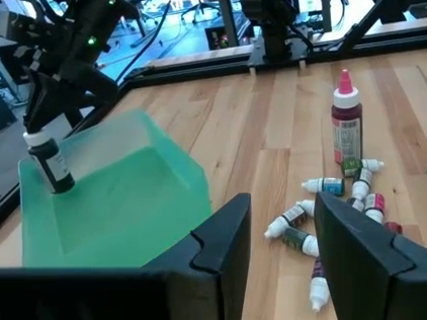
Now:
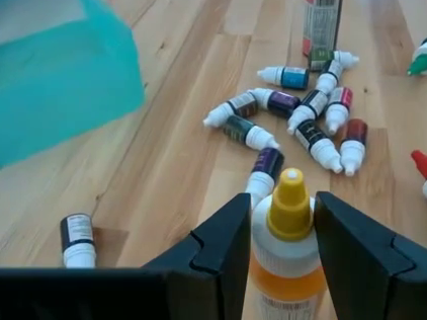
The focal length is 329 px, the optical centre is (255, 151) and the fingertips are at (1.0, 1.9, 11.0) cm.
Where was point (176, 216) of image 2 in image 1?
out of view
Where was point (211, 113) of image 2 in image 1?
[270, 227]
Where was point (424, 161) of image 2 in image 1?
out of view
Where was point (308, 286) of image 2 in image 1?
out of view
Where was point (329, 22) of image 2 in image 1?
[354, 139]
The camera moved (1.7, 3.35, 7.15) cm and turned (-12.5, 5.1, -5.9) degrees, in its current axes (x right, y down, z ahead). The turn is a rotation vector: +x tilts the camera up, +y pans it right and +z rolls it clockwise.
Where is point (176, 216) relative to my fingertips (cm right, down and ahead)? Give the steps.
In image 1: out of view, so can't triangulate
Depth ~ 22.6 cm
Right of the camera = (x - centre x) * depth / focal length = (176 - 255) * 22.6 / 329 = -5.4 cm
Down from the camera = (y - centre y) * depth / focal length = (216 - 151) * 22.6 / 329 = 4.5 cm
From the fingertips = (right, down, depth) - fingertips = (-5.4, 4.5, 22.6) - (1.0, 1.9, 11.0) = (-6.4, 2.6, 11.6) cm
Between the fingers? no
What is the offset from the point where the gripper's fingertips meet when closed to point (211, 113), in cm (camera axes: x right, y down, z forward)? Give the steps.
In image 1: (270, 227)
Lens distortion: small
Without the rotation = (270, 227) rotated by (12.5, -5.1, 5.9) degrees = (237, 154)
Shift in y = 154 - 113 = 41 px
Pixels from centre = 154 - 151 = 3 px
Depth = (focal length * move down - pixels from centre * move ahead) / shift = (329 * 3.35 - 3 * 7.15) / 41 = (1102.15 - 21.45) / 41 = 1080.7 / 41 = 26.4 cm
Right of the camera = (x - centre x) * depth / focal length = (211 - 255) * 26.4 / 329 = -3.5 cm
Down from the camera = (y - centre y) * depth / focal length = (113 - 151) * 26.4 / 329 = -3.0 cm
From the fingertips = (right, down, depth) - fingertips = (-3.5, -3.0, 26.4) - (1.0, 1.9, 11.0) = (-4.5, -4.9, 15.4) cm
Between the fingers? no
